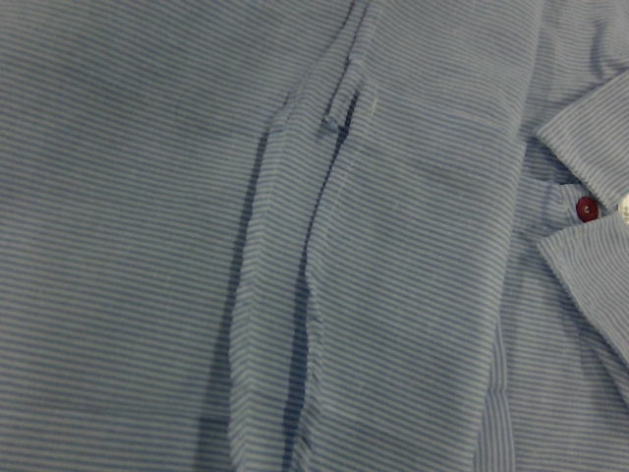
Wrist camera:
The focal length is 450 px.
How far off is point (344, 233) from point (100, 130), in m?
0.107
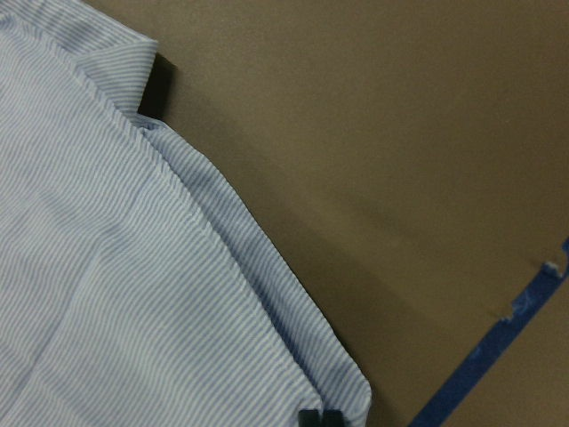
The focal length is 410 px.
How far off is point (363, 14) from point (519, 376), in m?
0.181
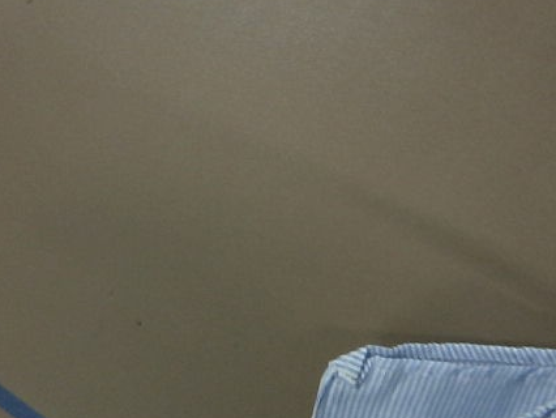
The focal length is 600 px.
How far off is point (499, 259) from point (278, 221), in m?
0.098
